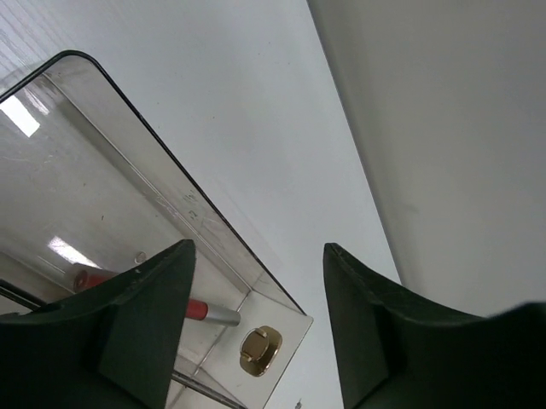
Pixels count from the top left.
How far apart are the fingertips and the red-capped gloss stick @ 90,277? -> 10.5 cm
